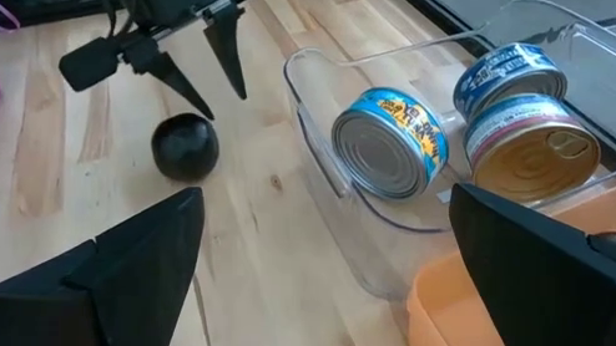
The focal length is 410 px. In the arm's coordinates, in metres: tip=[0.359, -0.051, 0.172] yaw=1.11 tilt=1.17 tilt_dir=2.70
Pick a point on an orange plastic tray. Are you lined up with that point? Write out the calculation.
Orange plastic tray: pixel (457, 309)
Going straight down, the gripper lands: below the picture
Offset right in the picture ~ 0.084 m
Offset up in the picture ~ 0.049 m
Picture right, in the arm's axes = (cos(yaw), sin(yaw)) = (cos(1.11), sin(1.11)) = (0.445, 0.896)
Picture up, in the arm's axes = (-sin(yaw), cos(yaw)) = (-0.896, 0.445)
Move = offset right * picture right + offset up * picture up = 0.084 * (0.445, 0.896) + 0.049 * (-0.896, 0.445) = (-0.007, 0.097) m
New position = tip + move = (0.359, -0.051) + (-0.007, 0.097) = (0.352, 0.046) m
Distance to move = sqrt((-0.007)**2 + 0.097**2) = 0.097 m
Lined up (within 0.02 m)? 0.097 >= 0.02, so no
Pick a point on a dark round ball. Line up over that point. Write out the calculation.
Dark round ball: pixel (185, 147)
Going straight down, the gripper lands: below the picture
Offset right in the picture ~ -0.108 m
Offset up in the picture ~ 0.161 m
Picture right, in the arm's axes = (cos(yaw), sin(yaw)) = (cos(1.11), sin(1.11)) = (0.445, 0.896)
Picture up, in the arm's axes = (-sin(yaw), cos(yaw)) = (-0.896, 0.445)
Move = offset right * picture right + offset up * picture up = -0.108 * (0.445, 0.896) + 0.161 * (-0.896, 0.445) = (-0.192, -0.025) m
New position = tip + move = (0.359, -0.051) + (-0.192, -0.025) = (0.167, -0.076) m
Distance to move = sqrt((-0.192)**2 + (-0.025)**2) = 0.194 m
Lined up before moving (within 0.02 m)? 0.194 >= 0.02, so no
